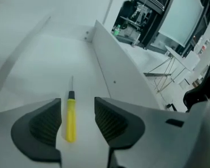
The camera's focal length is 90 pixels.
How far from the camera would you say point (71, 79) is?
About 22.7 cm.
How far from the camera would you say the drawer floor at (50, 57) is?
About 22.9 cm.
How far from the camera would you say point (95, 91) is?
About 23.9 cm.
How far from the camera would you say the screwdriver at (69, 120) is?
About 15.8 cm.
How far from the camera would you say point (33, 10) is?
About 31.0 cm.
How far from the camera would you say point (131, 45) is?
About 122.3 cm.
